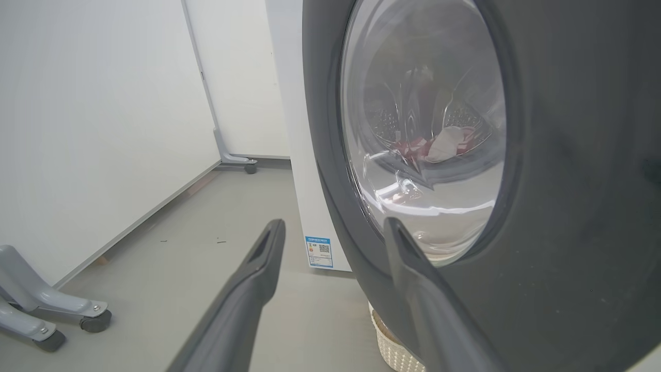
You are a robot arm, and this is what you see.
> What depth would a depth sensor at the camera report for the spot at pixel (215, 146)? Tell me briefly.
Looks like 1267 mm.
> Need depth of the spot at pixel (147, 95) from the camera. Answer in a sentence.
It's about 880 mm away.
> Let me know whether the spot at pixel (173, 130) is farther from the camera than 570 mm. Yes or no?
Yes.
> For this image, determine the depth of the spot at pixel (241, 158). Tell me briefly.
Depth: 1309 mm.
